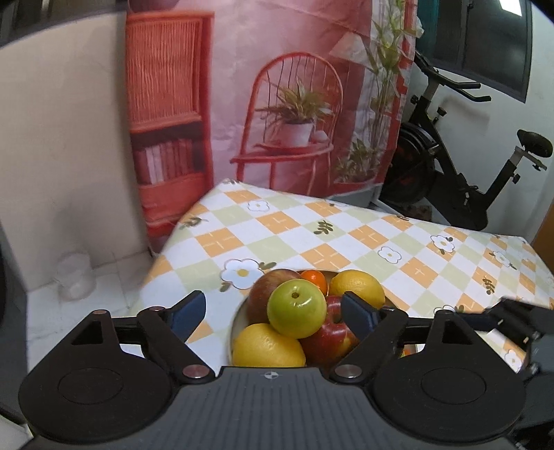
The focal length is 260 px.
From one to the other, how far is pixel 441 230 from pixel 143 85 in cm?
69.0

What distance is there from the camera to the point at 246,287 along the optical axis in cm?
28.9

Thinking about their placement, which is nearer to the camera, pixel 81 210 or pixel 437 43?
pixel 81 210

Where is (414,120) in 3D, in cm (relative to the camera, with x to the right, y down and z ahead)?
(72.9, -58.3, 110.6)

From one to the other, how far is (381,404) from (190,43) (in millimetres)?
644

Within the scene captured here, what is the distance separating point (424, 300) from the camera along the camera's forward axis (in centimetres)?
28.8

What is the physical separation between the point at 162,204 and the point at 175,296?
1.418 ft

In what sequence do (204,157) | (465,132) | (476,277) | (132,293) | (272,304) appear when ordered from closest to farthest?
1. (272,304)
2. (476,277)
3. (204,157)
4. (132,293)
5. (465,132)

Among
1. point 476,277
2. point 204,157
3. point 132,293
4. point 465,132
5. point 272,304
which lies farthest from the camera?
point 465,132

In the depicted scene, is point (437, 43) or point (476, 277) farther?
point (437, 43)

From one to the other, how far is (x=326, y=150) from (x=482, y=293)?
28.79 inches

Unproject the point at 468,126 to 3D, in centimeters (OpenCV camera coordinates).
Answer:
(107.0, -58.8, 102.4)

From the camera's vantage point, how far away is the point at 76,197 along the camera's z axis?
2.324ft

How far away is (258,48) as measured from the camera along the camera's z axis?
541mm

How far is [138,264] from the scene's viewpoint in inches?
37.31

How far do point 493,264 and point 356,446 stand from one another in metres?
0.52

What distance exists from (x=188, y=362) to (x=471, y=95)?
5.096ft

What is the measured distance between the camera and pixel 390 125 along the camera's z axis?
3.435ft

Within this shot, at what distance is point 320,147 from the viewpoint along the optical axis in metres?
0.87

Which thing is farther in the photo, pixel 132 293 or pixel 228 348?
pixel 132 293

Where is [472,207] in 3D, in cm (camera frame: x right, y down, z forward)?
(94.7, -12.1, 96.2)

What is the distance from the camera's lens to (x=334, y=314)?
0.20 metres

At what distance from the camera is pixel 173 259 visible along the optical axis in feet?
1.03
